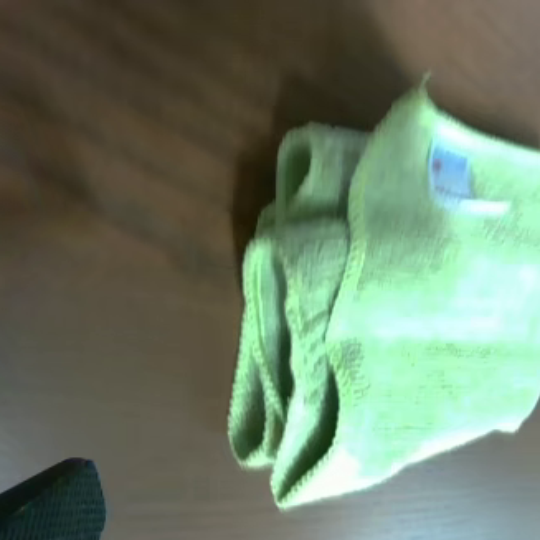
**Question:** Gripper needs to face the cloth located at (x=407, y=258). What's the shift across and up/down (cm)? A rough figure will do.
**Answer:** Right: 2 cm, up: 1 cm.

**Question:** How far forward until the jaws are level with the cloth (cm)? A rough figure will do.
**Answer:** 8 cm.

